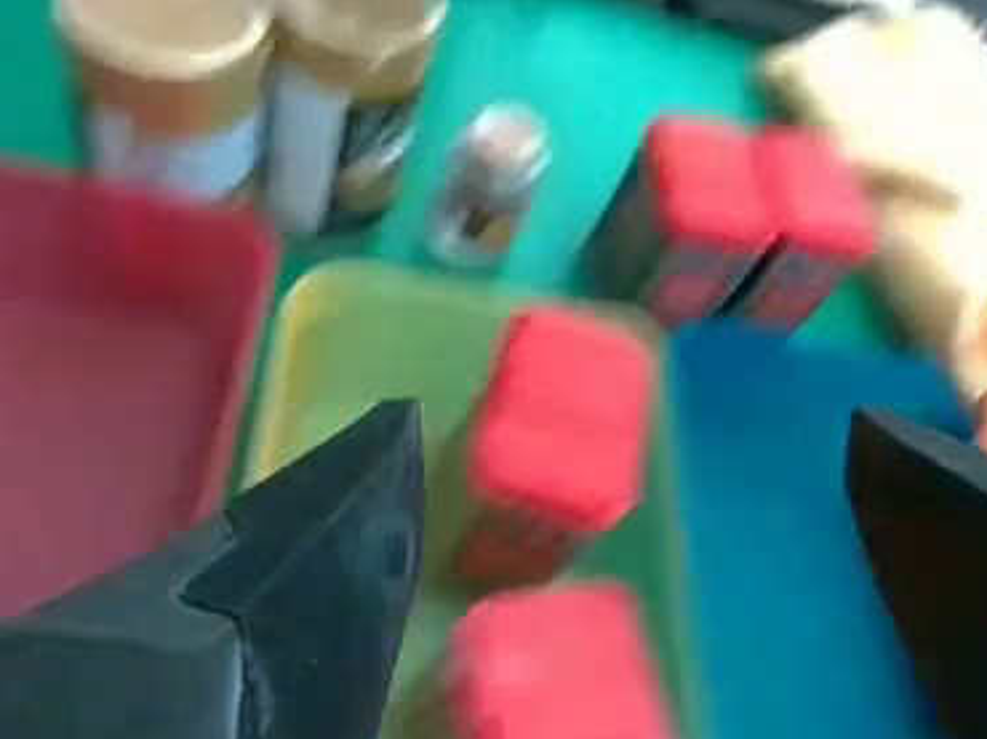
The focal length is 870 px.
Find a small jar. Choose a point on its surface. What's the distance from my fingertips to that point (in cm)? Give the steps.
Where the fingertips would meet: at (645, 438), depth ≈ 10.9 cm
Small jar: at (492, 166), depth ≈ 34.6 cm
Forward = object depth - fingertip depth = 34.6 - 10.9 = 23.7 cm
Right of the fingertips ≈ -3.8 cm
Down from the fingertips ≈ -6.8 cm
Total distance = √(forward² + right² + down²) = √(23.7² + (-3.8)² + (-6.8)²) = 24.9 cm
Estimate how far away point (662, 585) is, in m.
0.26
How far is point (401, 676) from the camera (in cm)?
26.9
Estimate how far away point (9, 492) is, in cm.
26.5
